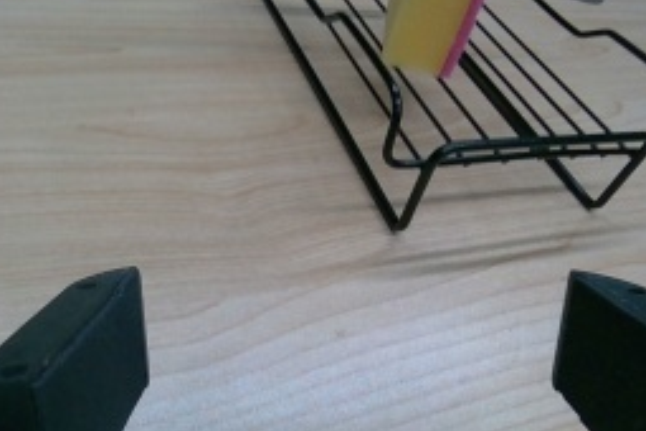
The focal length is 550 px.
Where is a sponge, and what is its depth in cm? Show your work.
Position in the image: (411, 46)
Endpoints: (391, 2), (472, 22)
Span in the image = √((472 − 391)² + (22 − 2)²) = 83 px
Actual span ≈ 3.3 cm
Depth = focal length × actual span ÷ span in the image = 550 × 3.3 ÷ 83 = 21.9 cm
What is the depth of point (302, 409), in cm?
16.5
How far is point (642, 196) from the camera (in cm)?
27.5
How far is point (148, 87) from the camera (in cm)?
24.7
